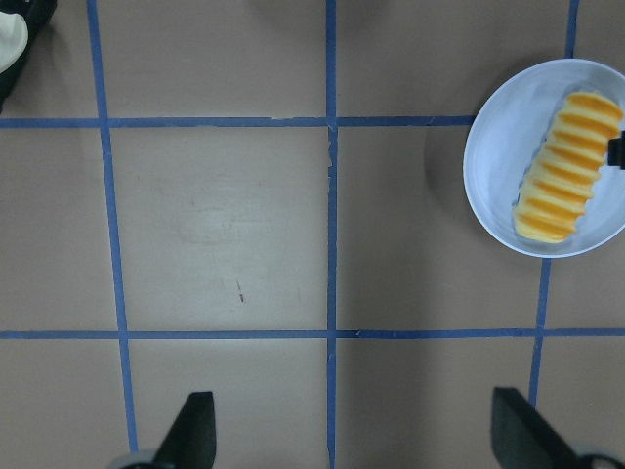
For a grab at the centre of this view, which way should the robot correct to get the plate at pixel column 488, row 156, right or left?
right

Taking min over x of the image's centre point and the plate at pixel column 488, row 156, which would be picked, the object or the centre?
the centre

